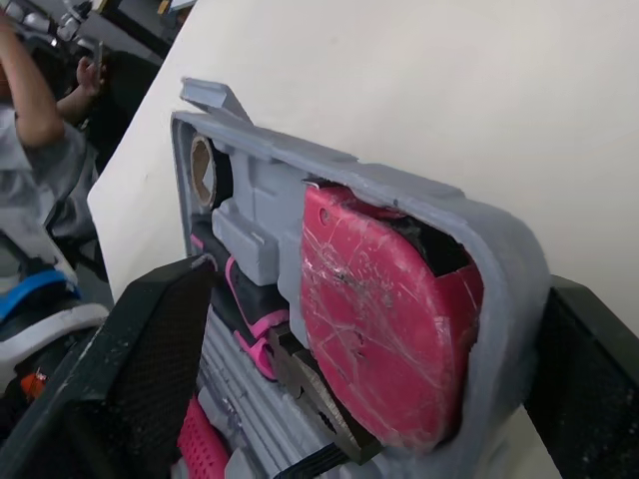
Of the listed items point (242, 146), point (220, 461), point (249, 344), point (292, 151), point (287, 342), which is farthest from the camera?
point (220, 461)

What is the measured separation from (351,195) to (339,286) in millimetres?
21

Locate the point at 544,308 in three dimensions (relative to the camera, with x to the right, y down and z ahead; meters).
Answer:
(0.042, 0.012, 0.071)

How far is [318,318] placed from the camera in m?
0.100

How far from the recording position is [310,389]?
124mm

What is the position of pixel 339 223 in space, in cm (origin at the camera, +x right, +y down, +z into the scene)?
(0.4, -0.4, 8.1)

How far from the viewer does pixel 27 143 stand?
3.105 ft

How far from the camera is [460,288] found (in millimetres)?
66

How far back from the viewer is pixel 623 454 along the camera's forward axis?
60 millimetres

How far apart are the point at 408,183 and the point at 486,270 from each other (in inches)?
0.98

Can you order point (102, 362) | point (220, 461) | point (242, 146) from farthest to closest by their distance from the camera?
point (220, 461), point (242, 146), point (102, 362)

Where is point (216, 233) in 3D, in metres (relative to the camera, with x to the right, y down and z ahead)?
(-0.040, -0.004, 0.151)

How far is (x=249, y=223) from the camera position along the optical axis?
13.7 centimetres

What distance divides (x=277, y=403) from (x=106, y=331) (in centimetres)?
14.2

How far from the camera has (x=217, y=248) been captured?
0.537ft

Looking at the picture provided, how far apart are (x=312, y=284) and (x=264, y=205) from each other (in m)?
0.043

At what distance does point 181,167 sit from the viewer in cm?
18.6

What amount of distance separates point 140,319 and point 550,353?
73mm

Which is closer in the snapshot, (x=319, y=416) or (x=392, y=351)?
(x=392, y=351)

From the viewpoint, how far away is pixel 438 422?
2.77 inches

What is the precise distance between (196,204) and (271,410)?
0.345ft

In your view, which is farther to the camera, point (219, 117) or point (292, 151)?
point (219, 117)
